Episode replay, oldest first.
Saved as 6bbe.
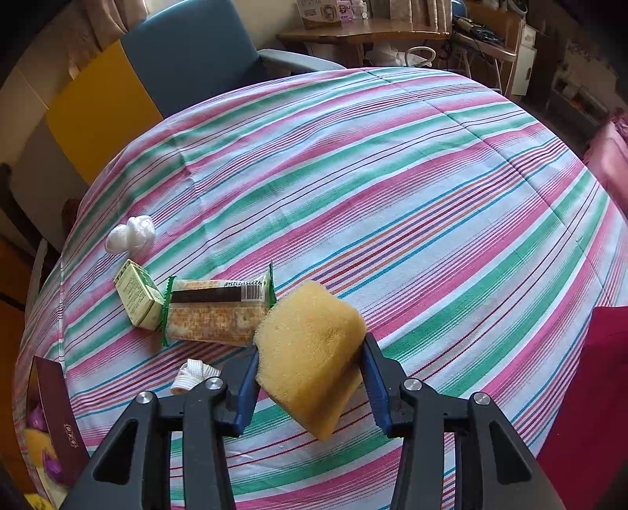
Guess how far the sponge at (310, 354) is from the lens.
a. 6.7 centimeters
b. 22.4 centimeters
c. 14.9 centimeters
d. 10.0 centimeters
d
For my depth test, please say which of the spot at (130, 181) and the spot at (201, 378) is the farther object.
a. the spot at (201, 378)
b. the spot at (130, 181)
b
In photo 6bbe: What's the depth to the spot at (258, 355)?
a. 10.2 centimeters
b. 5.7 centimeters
a
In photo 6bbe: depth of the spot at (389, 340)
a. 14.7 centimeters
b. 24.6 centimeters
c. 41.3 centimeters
a
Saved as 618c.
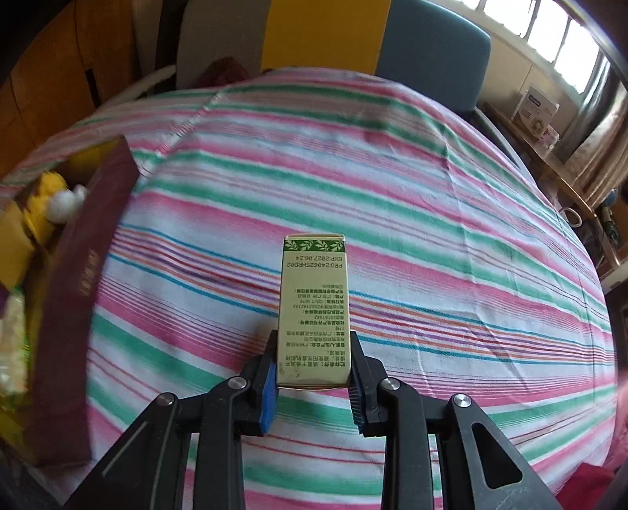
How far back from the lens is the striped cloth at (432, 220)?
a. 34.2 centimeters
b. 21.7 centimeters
b
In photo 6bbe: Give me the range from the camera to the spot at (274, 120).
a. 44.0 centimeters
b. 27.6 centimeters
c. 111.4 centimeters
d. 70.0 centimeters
b
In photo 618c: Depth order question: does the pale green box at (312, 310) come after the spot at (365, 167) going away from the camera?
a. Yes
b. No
b
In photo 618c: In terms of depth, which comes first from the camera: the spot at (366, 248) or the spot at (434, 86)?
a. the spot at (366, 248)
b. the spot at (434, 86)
a
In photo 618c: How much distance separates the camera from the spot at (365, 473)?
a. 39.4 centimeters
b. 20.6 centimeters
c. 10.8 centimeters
c
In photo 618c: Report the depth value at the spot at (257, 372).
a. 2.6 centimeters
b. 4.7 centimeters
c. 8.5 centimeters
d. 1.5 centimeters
c
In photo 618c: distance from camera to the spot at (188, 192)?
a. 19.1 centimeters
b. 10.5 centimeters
a
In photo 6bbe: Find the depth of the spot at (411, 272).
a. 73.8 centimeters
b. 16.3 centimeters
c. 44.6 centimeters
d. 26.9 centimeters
b
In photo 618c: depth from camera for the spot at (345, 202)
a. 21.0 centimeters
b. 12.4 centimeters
a
